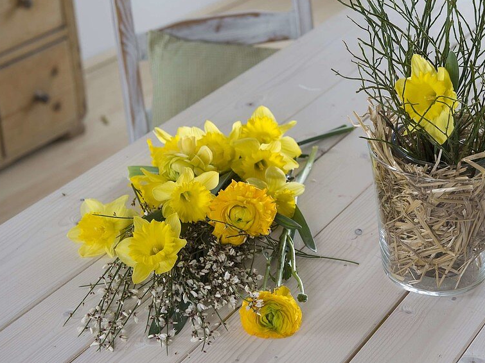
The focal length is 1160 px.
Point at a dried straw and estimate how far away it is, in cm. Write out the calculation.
Location: (437, 211)
Endpoints: (371, 107), (476, 280)
Size in pixels = √((476 - 371)² + (280 - 107)²) = 202 px
Actual size ≈ 23.7 cm
Depth = focal length · actual size / size in pixels = 1160 · 23.7 / 202 = 136.1 cm
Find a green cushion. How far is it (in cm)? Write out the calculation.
Location: (193, 69)
Endpoints: (153, 83), (275, 50)
Size in pixels = √((275 - 153)² + (83 - 50)²) = 126 px
Actual size ≈ 24.9 cm
Depth = focal length · actual size / size in pixels = 1160 · 24.9 / 126 = 229.2 cm
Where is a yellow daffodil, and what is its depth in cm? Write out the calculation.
Location: (428, 98)
Endpoints: (414, 54), (443, 143)
Size in pixels = √((443 - 414)² + (143 - 54)²) = 94 px
Actual size ≈ 10.3 cm
Depth = focal length · actual size / size in pixels = 1160 · 10.3 / 94 = 127.1 cm
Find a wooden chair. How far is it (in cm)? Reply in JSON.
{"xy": [204, 26], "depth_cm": 227.5}
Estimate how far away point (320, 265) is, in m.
1.479
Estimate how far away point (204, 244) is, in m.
1.433
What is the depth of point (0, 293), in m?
1.433
